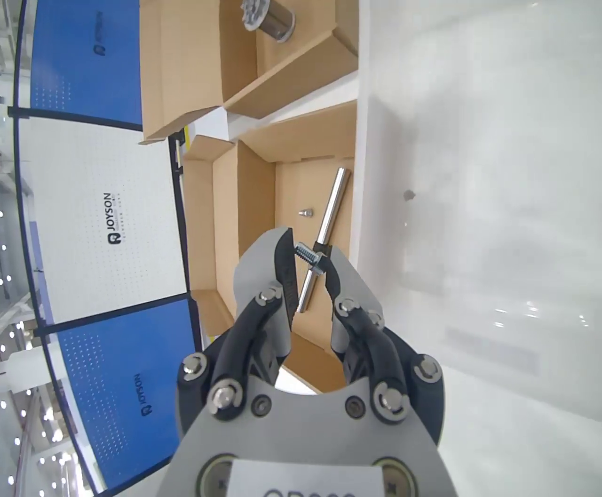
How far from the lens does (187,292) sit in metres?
1.938

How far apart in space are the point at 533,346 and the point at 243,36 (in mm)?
544

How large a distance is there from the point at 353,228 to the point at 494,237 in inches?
5.03

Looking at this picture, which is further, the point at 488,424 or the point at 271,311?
the point at 488,424

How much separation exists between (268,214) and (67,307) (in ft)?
6.301

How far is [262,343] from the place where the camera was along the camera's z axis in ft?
0.281

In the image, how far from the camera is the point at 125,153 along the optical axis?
1.674 meters

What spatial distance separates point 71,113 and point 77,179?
443 mm

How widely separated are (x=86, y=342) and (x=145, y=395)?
23.62 inches

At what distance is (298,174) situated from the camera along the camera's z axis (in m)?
0.334

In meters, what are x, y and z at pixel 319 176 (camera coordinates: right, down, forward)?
(0.027, -0.101, 0.311)

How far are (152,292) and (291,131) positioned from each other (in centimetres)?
196.4

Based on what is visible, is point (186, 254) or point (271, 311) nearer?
point (271, 311)

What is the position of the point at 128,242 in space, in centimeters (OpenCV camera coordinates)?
(-132.0, -5.5, 168.8)

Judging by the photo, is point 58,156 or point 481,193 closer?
point 481,193

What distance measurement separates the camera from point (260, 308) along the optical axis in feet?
0.301

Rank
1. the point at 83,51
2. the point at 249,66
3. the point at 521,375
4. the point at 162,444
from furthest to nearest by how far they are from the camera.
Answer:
the point at 162,444 → the point at 83,51 → the point at 249,66 → the point at 521,375

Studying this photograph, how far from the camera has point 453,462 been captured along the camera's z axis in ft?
0.772

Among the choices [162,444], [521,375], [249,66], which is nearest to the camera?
[521,375]

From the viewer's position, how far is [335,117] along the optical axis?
220 mm

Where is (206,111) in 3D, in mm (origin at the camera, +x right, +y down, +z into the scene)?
(-154, -229, 365)

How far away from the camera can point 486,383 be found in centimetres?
20.9

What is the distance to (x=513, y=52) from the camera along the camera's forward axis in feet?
0.526
